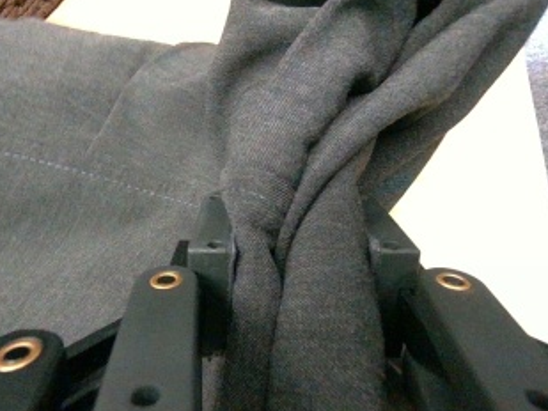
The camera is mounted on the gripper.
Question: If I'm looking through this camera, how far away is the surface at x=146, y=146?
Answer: 12.2 cm from the camera.

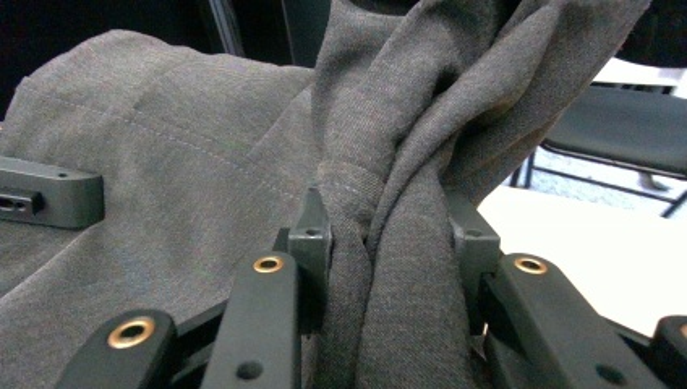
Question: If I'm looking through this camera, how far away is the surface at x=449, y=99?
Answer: 8.4 cm from the camera.

